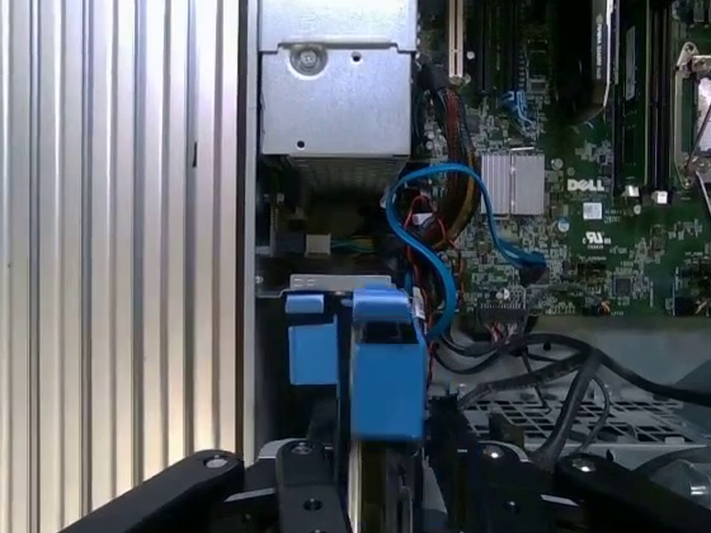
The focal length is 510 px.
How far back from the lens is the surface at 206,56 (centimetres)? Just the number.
37.4
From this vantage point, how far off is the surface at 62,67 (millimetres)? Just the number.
369
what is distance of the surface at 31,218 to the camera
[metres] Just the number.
0.369
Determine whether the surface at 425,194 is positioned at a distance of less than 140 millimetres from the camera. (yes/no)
no
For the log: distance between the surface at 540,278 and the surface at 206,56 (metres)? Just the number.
0.295
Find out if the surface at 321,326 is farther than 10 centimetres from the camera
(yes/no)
yes
